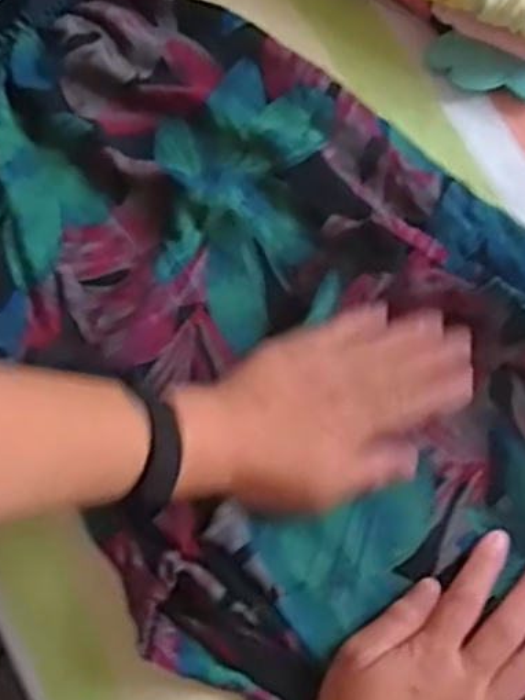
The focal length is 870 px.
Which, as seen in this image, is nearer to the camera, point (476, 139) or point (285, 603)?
point (285, 603)

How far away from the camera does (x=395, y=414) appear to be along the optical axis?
0.535 metres

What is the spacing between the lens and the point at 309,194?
56.7 cm

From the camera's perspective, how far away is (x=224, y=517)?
51.0 cm

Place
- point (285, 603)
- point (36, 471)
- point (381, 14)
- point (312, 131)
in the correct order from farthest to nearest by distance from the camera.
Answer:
1. point (381, 14)
2. point (312, 131)
3. point (285, 603)
4. point (36, 471)

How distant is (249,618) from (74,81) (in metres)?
0.361

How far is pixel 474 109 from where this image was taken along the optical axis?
58.6cm

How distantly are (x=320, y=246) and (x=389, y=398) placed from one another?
11.1 cm

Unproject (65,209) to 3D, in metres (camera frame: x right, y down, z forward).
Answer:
(-0.130, -0.093, 0.576)

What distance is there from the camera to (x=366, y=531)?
1.739 ft

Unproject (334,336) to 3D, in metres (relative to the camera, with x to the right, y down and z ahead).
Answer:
(0.045, -0.009, 0.543)

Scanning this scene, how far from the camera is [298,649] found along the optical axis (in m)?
0.505

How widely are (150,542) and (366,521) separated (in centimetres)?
13.0

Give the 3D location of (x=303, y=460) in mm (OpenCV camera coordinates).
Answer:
(24, 65, 516)

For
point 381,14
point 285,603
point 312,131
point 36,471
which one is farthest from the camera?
point 381,14

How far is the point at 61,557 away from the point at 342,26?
41.4 centimetres

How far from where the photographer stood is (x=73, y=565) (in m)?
0.529

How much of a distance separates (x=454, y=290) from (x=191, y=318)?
0.167 m

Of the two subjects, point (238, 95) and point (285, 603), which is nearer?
point (285, 603)

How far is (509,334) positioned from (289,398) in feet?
0.471

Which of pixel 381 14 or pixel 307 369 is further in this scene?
pixel 381 14

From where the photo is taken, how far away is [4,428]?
369mm

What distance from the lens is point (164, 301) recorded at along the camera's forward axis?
1.830 ft
